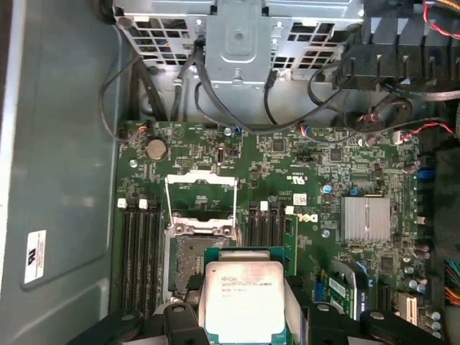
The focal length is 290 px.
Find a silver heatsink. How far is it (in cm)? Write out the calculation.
Position in the image: (365, 217)
Edge pixels: (341, 219), (389, 219)
Size in pixels = 389 - 341 = 48 px
Physical size ≈ 4.6 cm
Distance from the camera = focal length × physical size / size in pixels = 290 × 4.6 / 48 = 27.8 cm
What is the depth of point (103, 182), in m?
0.266
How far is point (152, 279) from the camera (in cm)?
27.8
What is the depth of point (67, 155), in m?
0.206
